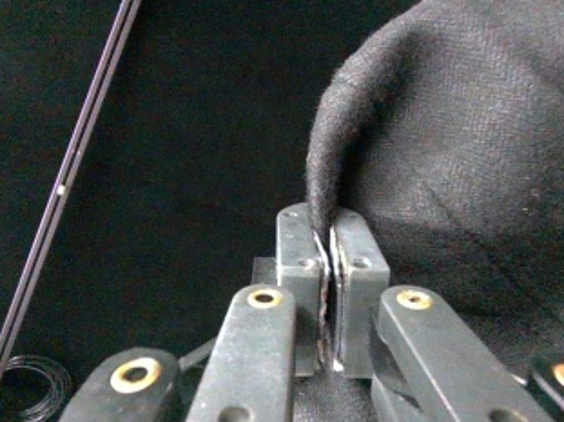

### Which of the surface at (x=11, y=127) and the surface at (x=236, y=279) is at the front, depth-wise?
The surface at (x=11, y=127)

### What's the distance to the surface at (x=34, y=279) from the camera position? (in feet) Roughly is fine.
About 4 ft

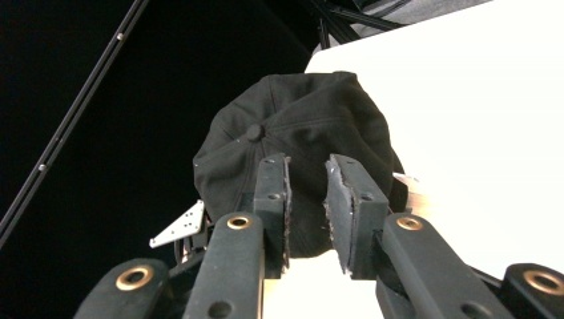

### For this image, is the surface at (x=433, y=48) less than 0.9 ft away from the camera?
No

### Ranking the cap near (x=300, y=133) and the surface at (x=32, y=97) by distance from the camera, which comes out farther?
The surface at (x=32, y=97)

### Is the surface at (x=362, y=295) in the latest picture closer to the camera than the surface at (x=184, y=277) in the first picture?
Yes

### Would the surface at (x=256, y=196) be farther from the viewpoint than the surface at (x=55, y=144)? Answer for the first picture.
Yes

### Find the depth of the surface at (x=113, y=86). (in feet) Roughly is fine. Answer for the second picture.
About 4 ft

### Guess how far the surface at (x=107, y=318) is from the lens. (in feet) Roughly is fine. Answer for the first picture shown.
About 4 ft

